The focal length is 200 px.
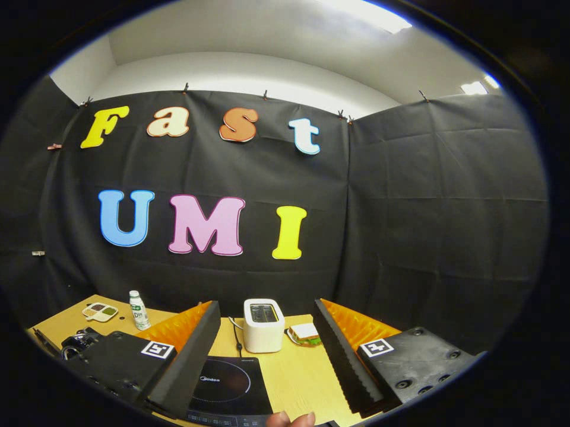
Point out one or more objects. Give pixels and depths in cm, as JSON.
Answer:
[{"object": "toaster", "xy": [260, 325], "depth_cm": 48.1}]

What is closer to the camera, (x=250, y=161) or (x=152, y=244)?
(x=152, y=244)

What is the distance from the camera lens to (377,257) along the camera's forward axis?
966mm

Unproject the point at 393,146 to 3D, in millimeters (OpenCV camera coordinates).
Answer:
(709, -488, 1016)

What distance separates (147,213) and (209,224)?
0.350 metres

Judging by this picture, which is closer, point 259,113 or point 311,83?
point 259,113

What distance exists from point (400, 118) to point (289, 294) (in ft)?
4.892

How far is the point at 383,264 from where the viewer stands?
0.925 meters

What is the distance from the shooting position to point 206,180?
0.938m

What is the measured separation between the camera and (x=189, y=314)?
111 mm

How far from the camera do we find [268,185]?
3.444ft

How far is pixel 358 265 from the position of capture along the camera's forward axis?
1.053 m

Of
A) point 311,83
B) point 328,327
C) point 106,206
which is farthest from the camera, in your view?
point 311,83

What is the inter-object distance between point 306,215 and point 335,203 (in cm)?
22.9

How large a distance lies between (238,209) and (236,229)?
12.4 centimetres

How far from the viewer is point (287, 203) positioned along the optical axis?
1073 mm

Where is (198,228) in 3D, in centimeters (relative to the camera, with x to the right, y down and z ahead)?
(-43.4, 8.6, 89.0)

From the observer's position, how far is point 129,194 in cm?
75.4
